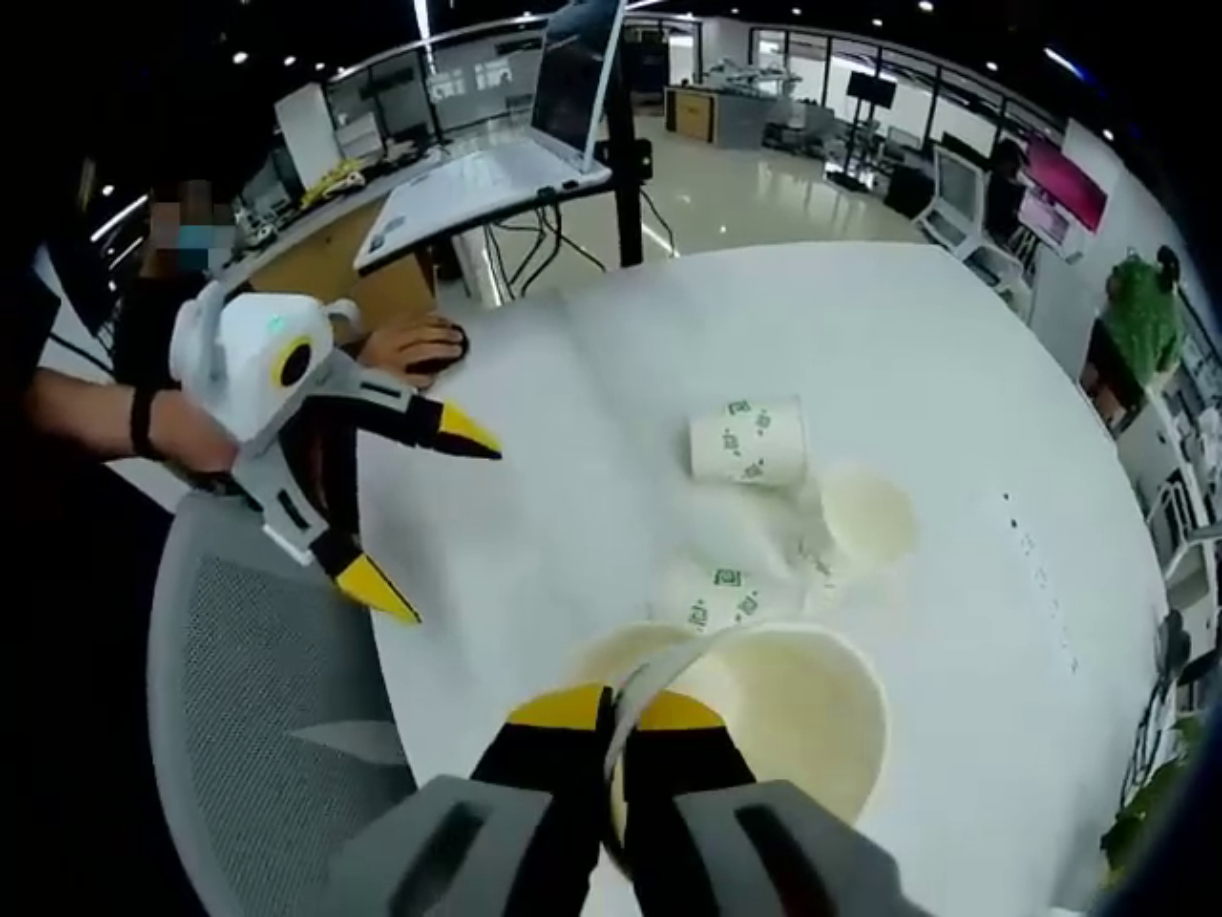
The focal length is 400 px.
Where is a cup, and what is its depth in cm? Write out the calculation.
Location: (753, 440)
Edge pixels: (746, 399), (749, 482)
Size in the image = √((749 - 746)² + (482 - 399)²) = 83 px
Actual size ≈ 5.9 cm
Depth = focal length · actual size / size in the image = 400 · 5.9 / 83 = 28.4 cm
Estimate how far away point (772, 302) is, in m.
0.428
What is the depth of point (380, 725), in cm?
24.4
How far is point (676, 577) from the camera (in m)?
0.225
